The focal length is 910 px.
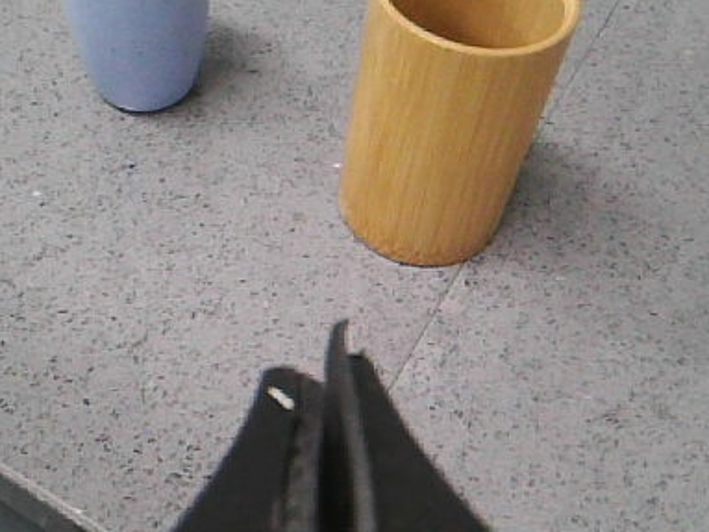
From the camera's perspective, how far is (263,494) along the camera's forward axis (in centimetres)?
8.4

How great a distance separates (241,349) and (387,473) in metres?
0.309

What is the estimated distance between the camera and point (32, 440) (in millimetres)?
356

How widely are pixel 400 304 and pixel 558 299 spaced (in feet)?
0.241

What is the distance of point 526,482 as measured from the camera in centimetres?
37.3

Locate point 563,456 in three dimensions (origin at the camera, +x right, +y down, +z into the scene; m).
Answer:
(0.083, 0.076, 0.381)

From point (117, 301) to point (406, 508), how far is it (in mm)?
334

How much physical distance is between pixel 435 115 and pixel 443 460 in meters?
0.136

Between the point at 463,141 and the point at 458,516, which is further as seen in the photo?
the point at 463,141

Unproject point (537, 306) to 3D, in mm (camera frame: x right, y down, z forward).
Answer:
(83, 18, 424)

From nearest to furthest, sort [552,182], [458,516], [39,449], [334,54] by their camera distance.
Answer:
[458,516]
[39,449]
[552,182]
[334,54]

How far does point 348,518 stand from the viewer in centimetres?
8.6

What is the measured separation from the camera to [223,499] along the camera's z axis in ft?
0.274

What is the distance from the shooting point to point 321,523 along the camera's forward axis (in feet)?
0.321

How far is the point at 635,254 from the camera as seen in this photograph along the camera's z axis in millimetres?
449

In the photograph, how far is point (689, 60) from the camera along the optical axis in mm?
544

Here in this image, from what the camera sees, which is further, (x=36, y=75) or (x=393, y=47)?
(x=36, y=75)

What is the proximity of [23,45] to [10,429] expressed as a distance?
0.231 metres

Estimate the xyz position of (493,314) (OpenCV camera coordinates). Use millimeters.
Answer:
(62, 21, 418)

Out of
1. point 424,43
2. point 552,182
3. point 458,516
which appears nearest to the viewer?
point 458,516

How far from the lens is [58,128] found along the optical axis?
455mm

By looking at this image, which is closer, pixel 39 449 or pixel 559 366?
pixel 39 449

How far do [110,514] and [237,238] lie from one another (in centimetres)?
13.8
